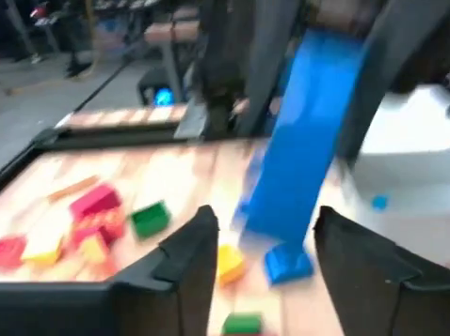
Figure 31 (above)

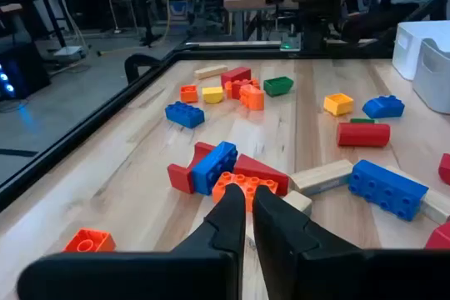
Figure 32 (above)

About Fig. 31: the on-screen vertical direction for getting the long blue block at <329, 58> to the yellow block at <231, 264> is down
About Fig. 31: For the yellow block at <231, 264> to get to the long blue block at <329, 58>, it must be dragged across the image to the right.
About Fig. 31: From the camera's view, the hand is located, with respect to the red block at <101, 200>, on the right.
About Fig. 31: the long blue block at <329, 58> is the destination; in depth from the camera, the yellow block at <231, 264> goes closer
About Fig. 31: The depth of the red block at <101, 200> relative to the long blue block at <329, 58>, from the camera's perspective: farther.
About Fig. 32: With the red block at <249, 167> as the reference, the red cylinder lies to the right in the picture.
